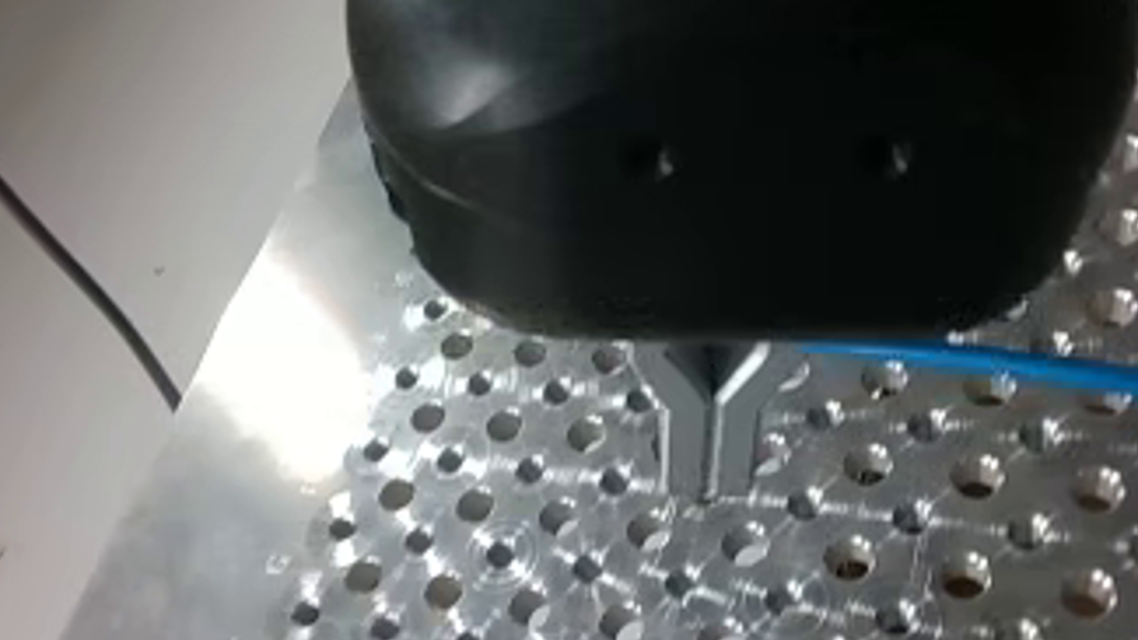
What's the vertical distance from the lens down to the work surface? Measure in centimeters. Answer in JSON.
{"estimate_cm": 19.0}

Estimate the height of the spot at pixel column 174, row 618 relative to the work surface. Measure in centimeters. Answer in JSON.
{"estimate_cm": 0.0}

